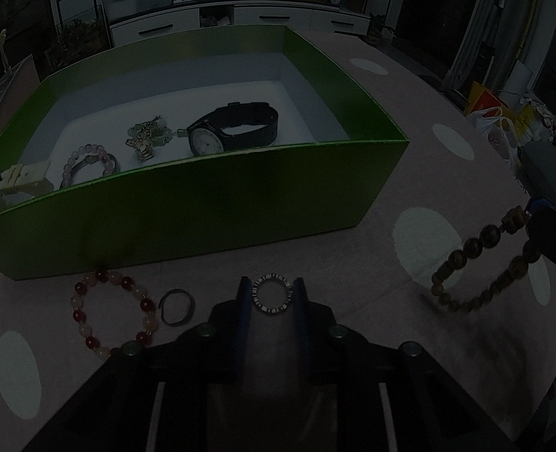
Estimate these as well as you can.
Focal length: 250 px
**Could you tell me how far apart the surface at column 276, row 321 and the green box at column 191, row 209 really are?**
~2.8 in

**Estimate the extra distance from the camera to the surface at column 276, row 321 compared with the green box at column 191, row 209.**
1.0 in farther.

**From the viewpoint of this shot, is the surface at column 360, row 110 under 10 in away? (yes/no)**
Yes.

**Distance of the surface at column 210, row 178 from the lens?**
3.3 in from the camera.

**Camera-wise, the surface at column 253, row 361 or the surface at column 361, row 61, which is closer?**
The surface at column 253, row 361, I think.

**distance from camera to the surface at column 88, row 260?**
The surface at column 88, row 260 sits about 4.3 in away.

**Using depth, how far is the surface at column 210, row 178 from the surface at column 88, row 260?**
It comes to 3.8 in.

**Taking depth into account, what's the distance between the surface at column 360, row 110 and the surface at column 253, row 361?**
Estimated: 5.8 in.

